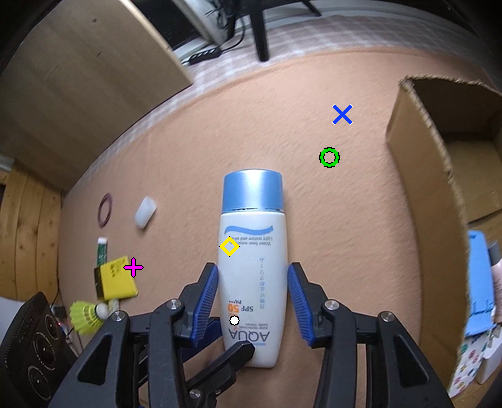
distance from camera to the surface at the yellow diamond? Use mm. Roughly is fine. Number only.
114
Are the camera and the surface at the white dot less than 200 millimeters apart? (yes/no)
yes
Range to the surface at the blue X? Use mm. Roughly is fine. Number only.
140
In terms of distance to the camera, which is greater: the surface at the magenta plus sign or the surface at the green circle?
surface at the magenta plus sign
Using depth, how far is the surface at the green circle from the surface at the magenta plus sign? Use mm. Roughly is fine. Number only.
239
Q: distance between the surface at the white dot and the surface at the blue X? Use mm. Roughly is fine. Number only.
182
